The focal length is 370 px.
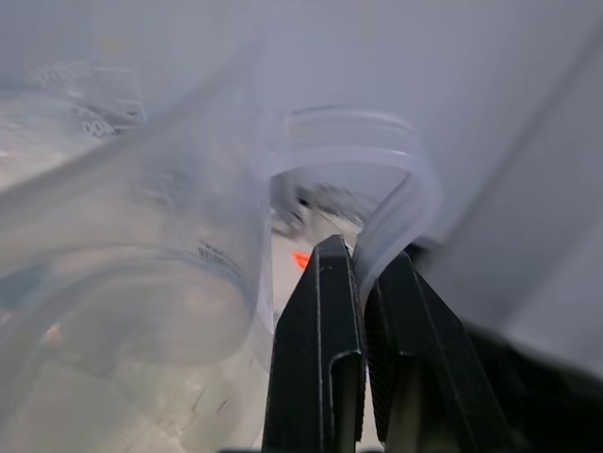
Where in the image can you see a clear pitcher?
(141,237)

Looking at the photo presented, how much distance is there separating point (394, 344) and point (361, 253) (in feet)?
0.071

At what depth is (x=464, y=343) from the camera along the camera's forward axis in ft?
0.203

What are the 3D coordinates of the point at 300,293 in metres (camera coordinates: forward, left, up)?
(0.070, -0.001, -0.013)

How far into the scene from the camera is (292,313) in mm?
67

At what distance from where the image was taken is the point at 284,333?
64 millimetres

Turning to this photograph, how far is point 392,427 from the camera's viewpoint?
6.6 centimetres

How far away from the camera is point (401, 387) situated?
2.45 inches

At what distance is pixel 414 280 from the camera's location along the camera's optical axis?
0.070 meters

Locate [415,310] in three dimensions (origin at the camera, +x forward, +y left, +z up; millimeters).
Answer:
(65, -21, -15)

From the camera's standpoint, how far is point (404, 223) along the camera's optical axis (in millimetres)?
79

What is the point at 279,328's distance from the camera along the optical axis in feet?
0.216
